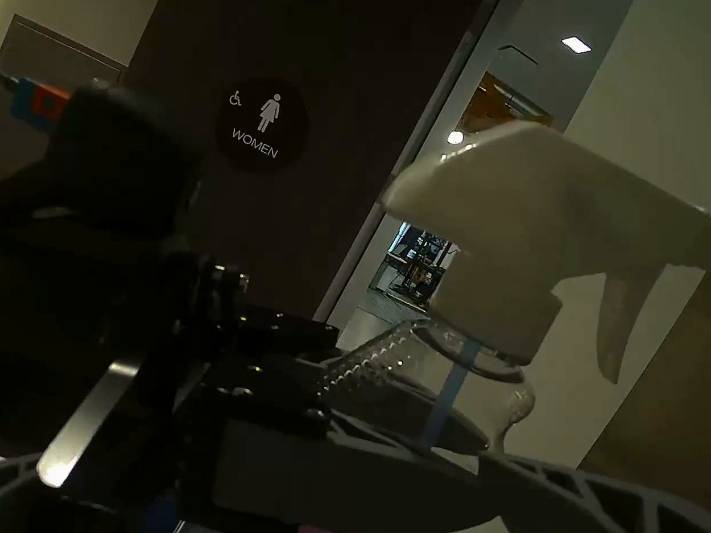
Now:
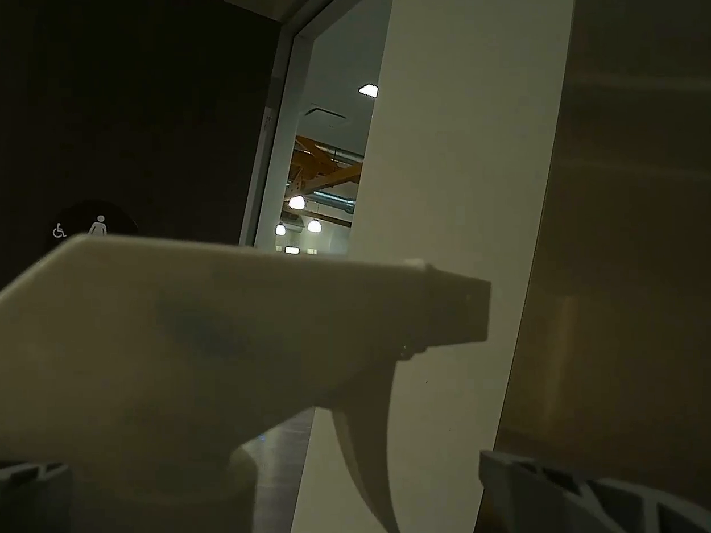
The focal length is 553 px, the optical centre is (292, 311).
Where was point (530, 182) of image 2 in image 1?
out of view
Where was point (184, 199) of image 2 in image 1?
[359, 101]
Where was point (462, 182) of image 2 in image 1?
[674, 156]
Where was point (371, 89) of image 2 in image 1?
[576, 44]
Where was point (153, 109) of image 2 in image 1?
[356, 4]
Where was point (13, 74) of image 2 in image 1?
out of view
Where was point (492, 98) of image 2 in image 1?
out of view
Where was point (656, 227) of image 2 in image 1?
out of view
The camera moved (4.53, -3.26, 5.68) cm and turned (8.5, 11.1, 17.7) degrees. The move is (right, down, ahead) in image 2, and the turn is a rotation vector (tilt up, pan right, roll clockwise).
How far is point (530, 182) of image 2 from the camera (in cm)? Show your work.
Match in image 1: out of view, so can't triangulate
Estimated depth ≈ 32.7 cm
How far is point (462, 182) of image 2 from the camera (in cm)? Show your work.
Match in image 1: (674, 156)
Lens distortion: too large to triangulate
Estimated depth ≈ 39.1 cm
